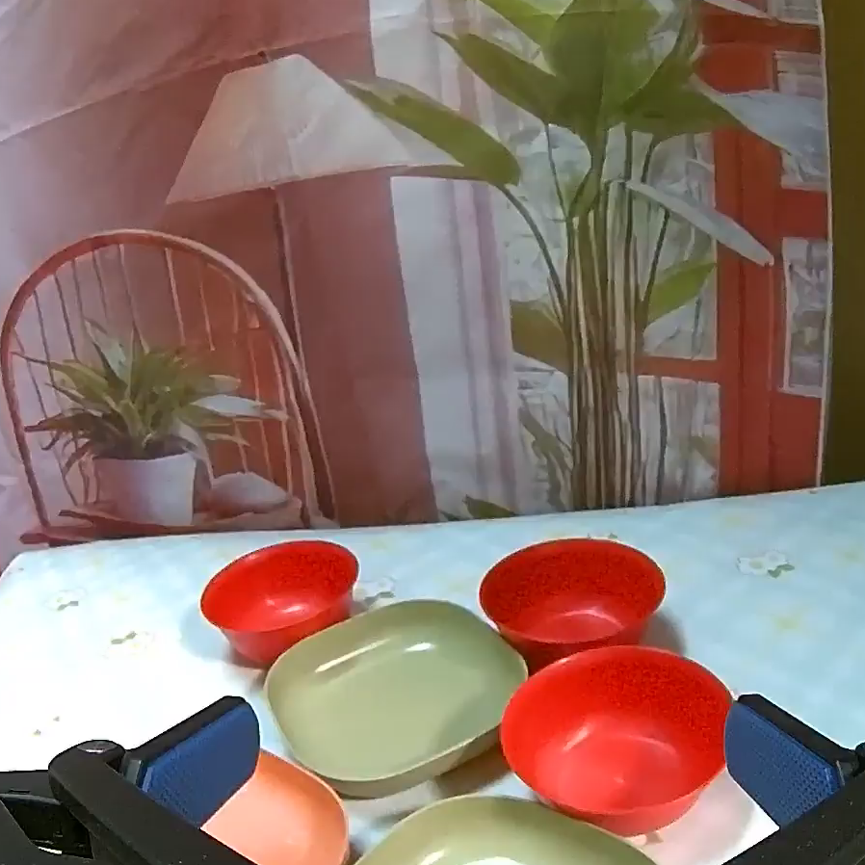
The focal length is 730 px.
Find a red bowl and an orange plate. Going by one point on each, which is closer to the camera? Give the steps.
Red bowl: pixel (286, 590), depth ≈ 54.0 cm
Orange plate: pixel (281, 821), depth ≈ 35.9 cm
Compare the depths: 35.9 < 54.0
Closer to the camera: orange plate
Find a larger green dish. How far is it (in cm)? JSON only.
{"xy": [468, 847], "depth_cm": 32.8}
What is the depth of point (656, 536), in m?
0.595
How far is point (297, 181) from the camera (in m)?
0.586
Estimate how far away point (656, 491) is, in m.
0.699
